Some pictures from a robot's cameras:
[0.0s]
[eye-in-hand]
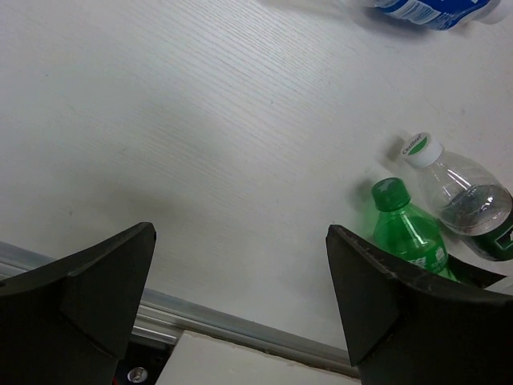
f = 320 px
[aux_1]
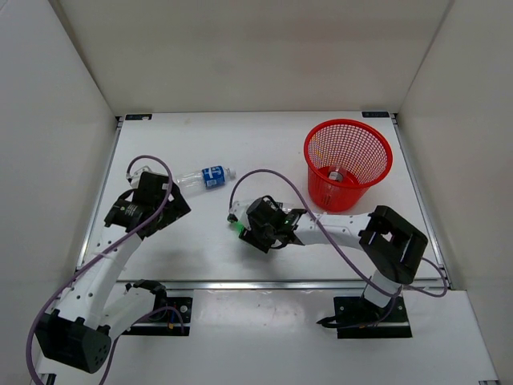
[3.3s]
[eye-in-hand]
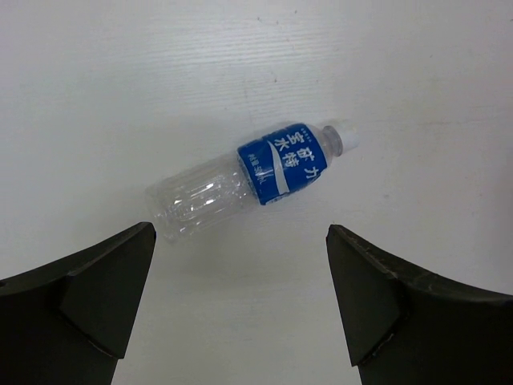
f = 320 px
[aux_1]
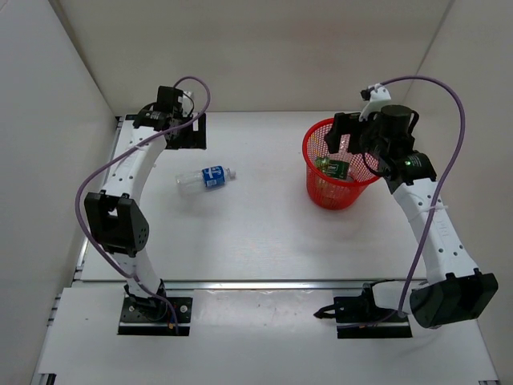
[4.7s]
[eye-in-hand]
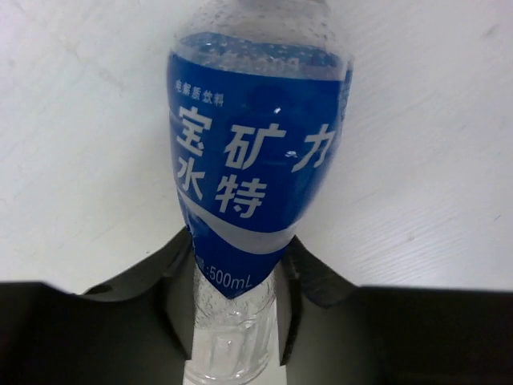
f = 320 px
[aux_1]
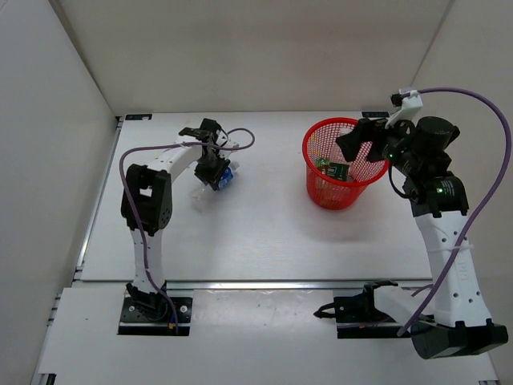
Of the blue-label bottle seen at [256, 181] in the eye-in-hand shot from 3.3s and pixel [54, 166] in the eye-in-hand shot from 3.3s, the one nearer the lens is the blue-label bottle seen at [256, 181] in the eye-in-hand shot from 3.3s.
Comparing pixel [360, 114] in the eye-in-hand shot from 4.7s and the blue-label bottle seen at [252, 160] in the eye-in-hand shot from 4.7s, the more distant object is pixel [360, 114] in the eye-in-hand shot from 4.7s.
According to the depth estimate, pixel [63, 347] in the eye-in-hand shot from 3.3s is 8 cm from the camera.
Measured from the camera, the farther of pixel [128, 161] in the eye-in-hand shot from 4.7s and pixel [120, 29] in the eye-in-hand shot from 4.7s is pixel [128, 161] in the eye-in-hand shot from 4.7s.
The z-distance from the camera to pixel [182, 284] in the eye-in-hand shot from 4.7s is 10 cm.
